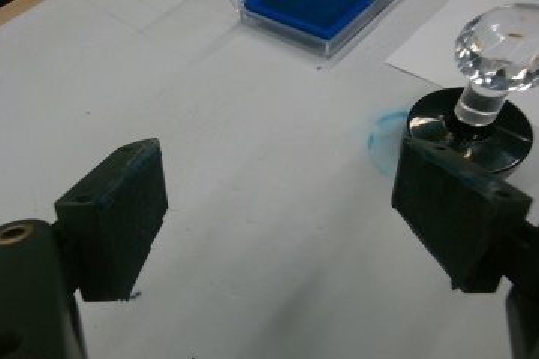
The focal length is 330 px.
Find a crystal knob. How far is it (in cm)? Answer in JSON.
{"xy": [515, 42], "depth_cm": 10.9}
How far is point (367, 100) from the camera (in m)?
0.20
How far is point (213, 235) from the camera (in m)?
0.17
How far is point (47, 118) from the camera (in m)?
0.24
